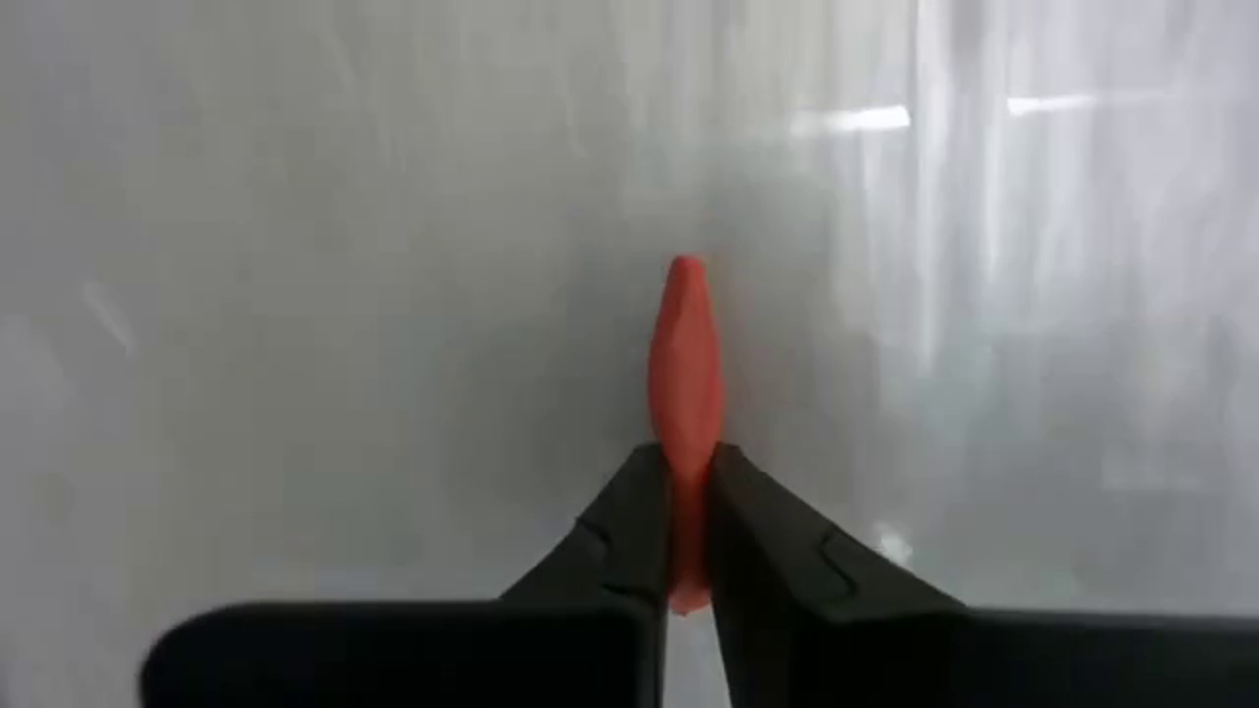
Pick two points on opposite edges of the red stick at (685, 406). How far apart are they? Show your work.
Physical size ≈ 5.6 cm
Edges: (685, 256), (685, 614)
Size in pixels = 614 - 256 = 358 px
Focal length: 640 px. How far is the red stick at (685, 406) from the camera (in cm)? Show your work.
Distance from the camera = focal length · physical size / size in pixels = 640 · 5.6 / 358 = 10.0 cm
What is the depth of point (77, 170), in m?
0.12
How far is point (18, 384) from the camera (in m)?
0.13
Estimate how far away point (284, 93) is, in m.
0.11
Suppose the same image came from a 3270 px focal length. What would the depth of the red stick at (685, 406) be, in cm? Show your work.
Distance from the camera = focal length · physical size / size in pixels = 3270 · 5.6 / 358 = 51.2 cm
